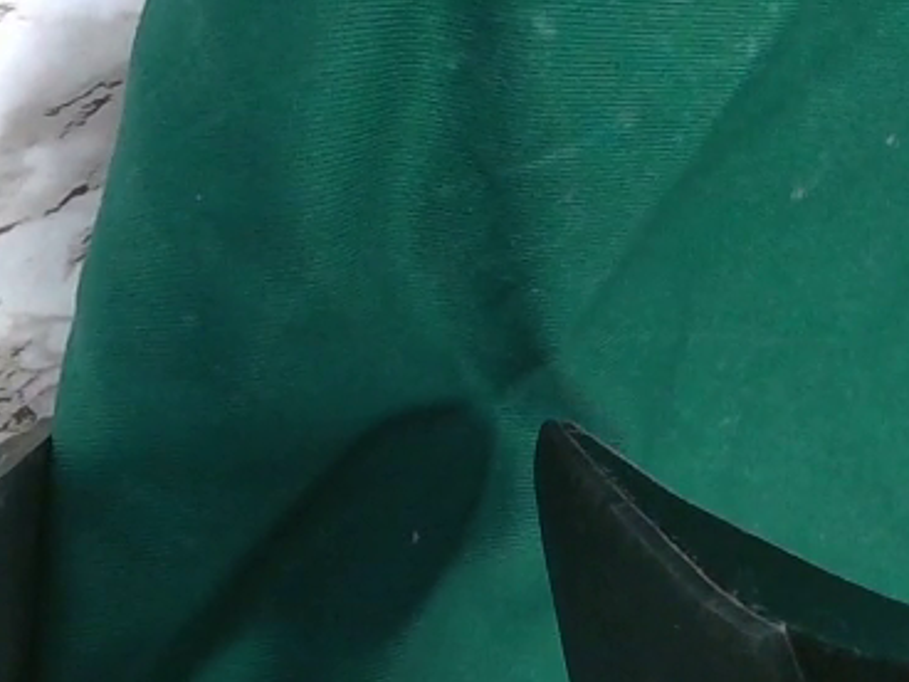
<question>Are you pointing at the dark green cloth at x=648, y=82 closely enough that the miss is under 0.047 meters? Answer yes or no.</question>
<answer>no</answer>
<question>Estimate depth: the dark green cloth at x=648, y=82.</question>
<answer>approximately 0.151 meters</answer>
